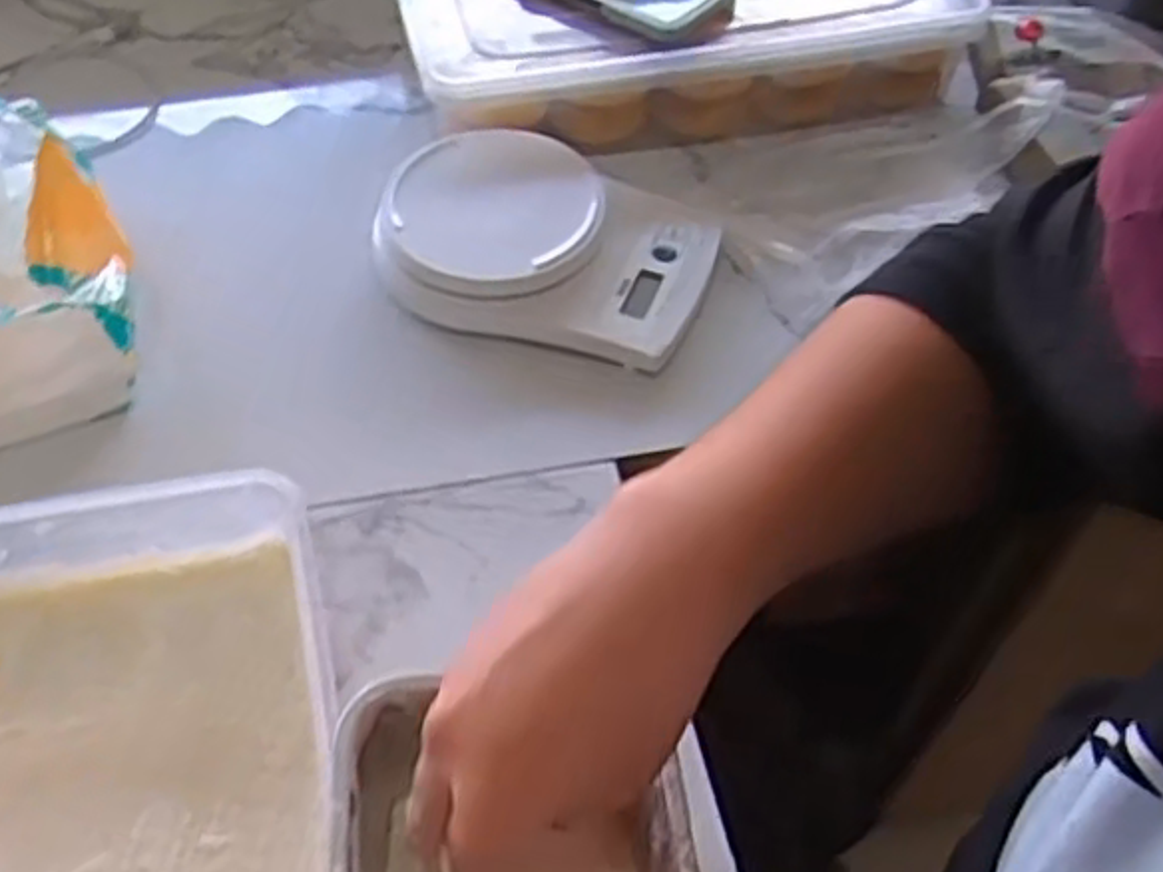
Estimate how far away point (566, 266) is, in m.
0.64
